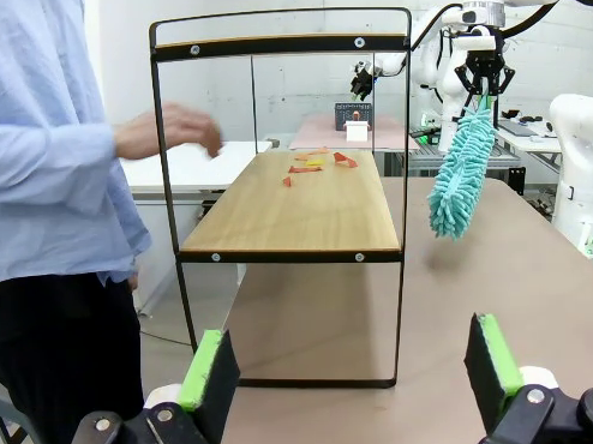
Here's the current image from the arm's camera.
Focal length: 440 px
**Which has the lower depth value, point <244, 106> or point <510, 313>? Reply in plain English.**
In the depth comparison of point <244, 106> and point <510, 313>, the closer one is point <510, 313>.

**Any idea how far point <483, 105> is from point <589, 293>? Reply in plain English.**
Straight-line distance, point <483, 105> to point <589, 293>: 42 centimetres.

**Let me know the depth of point <384, 145>. Reply in plain English.**
From the viewpoint of this photo, point <384, 145> is 203 centimetres away.

**Can you tell how far point <454, 113> is from the camera? Reply in plain English.**
The depth at point <454, 113> is 195 centimetres.

**For this image, is point <589, 293> less than 20 centimetres away from the camera?**
No

**Let me check the distance from point <244, 106> to point <510, 313>. Reply in plain English.**
Measured point to point, point <244, 106> and point <510, 313> are 331 centimetres apart.

**So is point <363, 103> further from the camera than 400 centimetres, would you say?**
No

